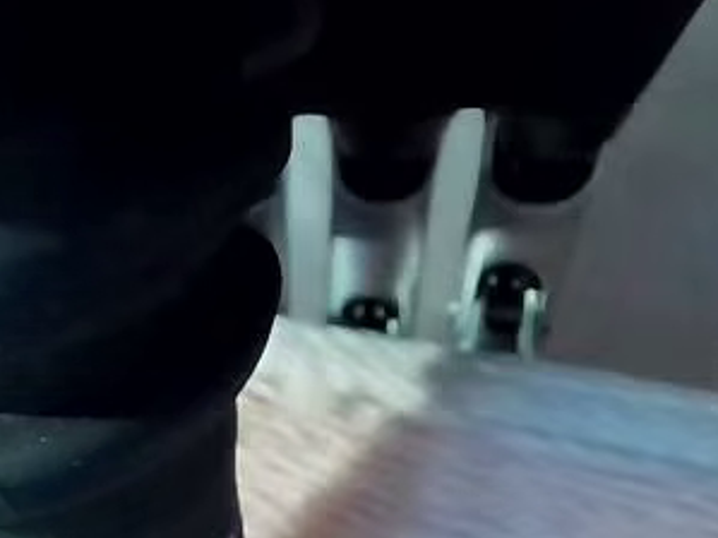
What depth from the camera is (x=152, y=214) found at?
59 millimetres

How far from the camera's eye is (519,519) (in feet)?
0.38

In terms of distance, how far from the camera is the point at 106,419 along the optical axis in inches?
2.27

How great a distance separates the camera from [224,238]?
0.06 meters

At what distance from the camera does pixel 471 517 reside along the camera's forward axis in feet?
0.39

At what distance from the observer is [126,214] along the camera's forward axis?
57 mm

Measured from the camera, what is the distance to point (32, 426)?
0.06 meters
